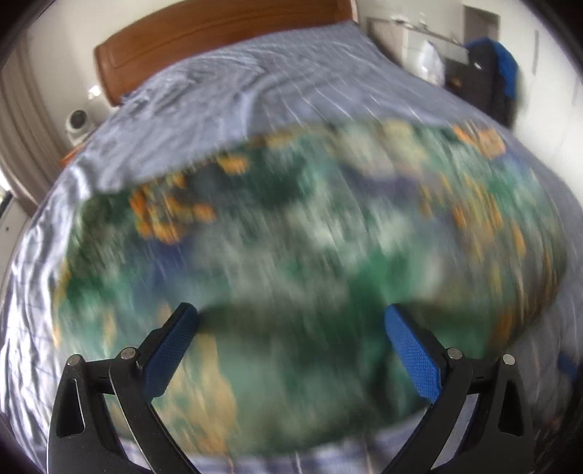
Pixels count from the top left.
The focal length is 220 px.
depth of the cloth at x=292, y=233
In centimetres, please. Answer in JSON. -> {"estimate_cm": 14.0}
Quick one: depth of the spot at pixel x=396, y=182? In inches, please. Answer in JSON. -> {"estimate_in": 6.0}
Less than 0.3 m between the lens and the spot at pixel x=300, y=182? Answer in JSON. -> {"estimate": true}
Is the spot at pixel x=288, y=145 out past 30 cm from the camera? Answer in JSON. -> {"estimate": false}
